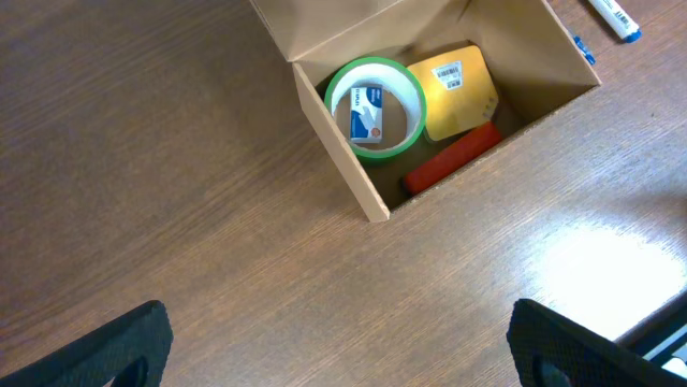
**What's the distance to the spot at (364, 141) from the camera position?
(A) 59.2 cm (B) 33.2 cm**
(B)

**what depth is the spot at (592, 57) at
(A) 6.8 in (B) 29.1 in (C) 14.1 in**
(C)

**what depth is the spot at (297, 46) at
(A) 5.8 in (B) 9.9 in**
(B)

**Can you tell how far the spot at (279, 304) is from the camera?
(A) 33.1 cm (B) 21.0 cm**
(A)

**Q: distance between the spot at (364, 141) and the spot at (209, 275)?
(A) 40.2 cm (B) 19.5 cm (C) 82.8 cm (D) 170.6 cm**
(B)

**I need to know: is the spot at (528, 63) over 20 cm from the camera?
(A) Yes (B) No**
(A)

